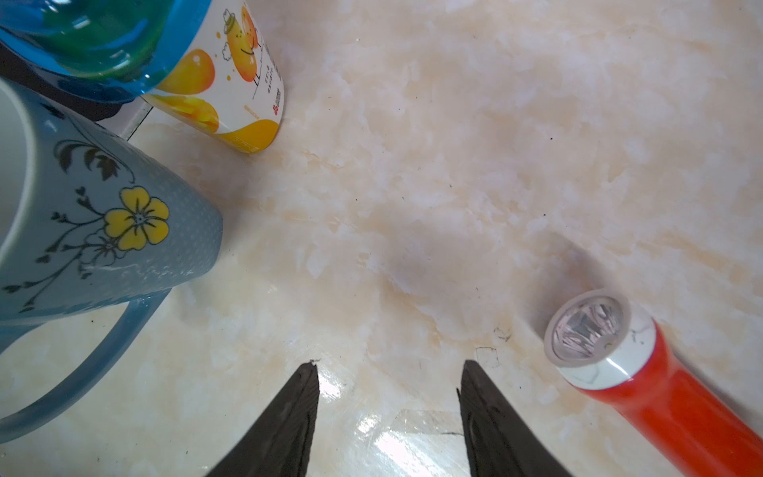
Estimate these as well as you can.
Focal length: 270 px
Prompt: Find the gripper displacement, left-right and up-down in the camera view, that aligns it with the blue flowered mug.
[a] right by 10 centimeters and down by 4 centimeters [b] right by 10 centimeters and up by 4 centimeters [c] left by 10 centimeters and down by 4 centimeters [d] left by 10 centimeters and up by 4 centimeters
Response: d

